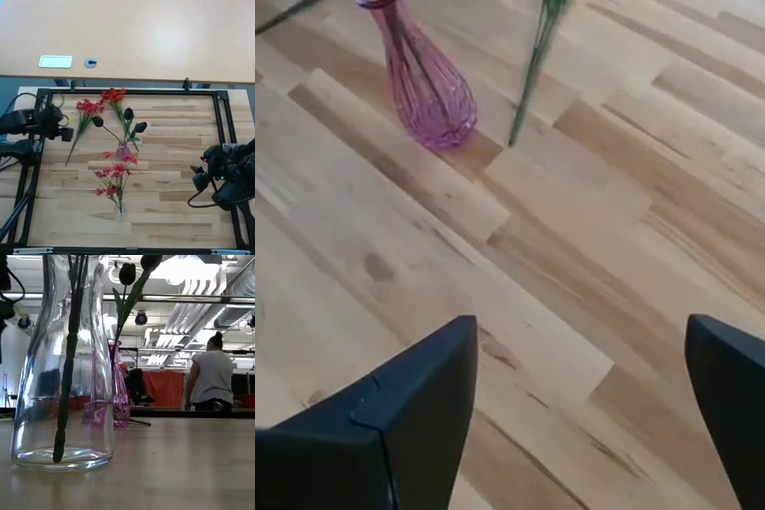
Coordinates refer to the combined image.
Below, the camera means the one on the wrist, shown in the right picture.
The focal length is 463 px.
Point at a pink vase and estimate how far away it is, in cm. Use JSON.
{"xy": [424, 92], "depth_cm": 37.6}
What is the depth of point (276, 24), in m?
0.52
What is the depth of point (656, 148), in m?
0.41
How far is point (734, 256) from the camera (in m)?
0.36
